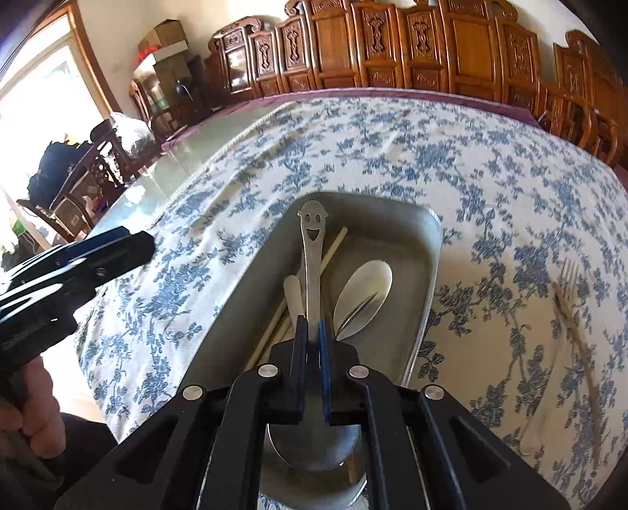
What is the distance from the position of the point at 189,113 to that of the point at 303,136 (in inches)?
59.77

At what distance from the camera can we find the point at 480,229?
202 mm

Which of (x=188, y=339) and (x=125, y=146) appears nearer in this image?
(x=188, y=339)

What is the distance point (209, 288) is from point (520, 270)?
0.311 metres

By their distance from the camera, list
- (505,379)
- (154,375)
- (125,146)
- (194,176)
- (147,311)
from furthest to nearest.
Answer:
(125,146) > (194,176) > (147,311) > (154,375) > (505,379)

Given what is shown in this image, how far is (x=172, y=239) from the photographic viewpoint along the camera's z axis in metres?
0.310

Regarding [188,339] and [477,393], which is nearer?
[477,393]

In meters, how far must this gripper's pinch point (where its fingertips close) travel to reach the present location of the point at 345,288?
0.060

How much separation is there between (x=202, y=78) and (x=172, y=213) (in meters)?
1.810

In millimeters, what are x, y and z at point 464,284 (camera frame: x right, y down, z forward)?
(129, 17, 175)

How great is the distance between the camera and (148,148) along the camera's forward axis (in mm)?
1282

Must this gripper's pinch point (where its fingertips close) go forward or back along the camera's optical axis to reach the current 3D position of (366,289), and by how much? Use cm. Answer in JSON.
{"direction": "forward", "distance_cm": 4.6}

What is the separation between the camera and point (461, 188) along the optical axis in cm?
23.9

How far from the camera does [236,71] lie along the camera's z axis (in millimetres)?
1213

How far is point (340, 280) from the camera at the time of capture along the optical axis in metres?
0.204

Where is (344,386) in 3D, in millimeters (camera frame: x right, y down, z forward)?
(11, 42, 76)

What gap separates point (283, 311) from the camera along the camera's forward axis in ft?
0.645

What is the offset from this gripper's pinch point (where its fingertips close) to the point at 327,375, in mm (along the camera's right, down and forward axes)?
(4, 3, -49)

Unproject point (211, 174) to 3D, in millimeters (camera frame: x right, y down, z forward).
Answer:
(-192, -171, 407)

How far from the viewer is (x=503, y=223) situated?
197 mm

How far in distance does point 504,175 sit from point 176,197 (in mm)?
544

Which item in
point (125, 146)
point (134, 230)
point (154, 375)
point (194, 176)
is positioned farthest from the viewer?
point (125, 146)

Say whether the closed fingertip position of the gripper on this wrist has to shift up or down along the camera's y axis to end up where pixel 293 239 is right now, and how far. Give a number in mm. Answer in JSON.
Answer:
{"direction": "up", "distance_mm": 58}

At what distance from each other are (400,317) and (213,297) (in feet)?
0.579

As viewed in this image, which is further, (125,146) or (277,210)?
(125,146)

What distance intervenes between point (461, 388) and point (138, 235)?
227 mm

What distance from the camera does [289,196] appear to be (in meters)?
0.297
